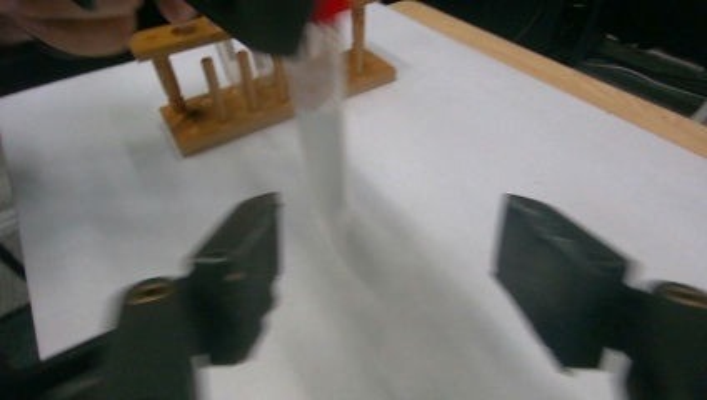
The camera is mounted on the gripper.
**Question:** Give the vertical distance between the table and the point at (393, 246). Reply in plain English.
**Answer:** It's 0.0 inches up.

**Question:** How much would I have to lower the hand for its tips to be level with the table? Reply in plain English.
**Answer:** I'd estimate 4.9 inches.

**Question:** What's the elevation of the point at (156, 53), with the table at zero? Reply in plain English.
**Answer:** It's 3.1 inches up.

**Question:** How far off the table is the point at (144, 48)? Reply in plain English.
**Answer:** Its height is 3.3 inches.

